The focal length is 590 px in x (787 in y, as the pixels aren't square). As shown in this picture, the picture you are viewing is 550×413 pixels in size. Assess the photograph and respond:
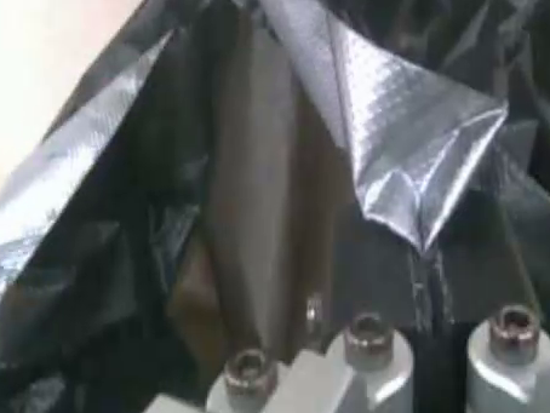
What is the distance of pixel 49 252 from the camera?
18.3 centimetres

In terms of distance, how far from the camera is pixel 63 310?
0.187 metres

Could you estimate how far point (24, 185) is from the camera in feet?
0.602

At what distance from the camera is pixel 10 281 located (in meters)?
0.179

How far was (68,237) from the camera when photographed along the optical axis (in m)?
0.185

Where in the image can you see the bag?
(402, 125)
